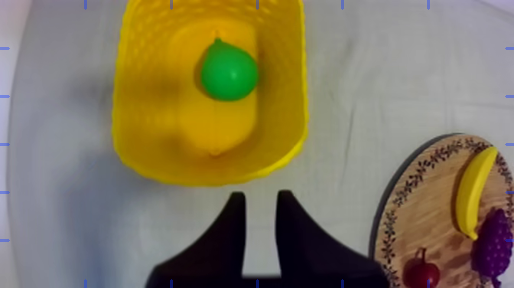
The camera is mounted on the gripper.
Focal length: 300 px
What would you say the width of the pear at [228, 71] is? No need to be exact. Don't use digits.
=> seven centimetres
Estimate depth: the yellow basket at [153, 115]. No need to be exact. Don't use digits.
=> thirty-four centimetres
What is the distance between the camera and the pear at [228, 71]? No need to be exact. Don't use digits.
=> thirty-two centimetres
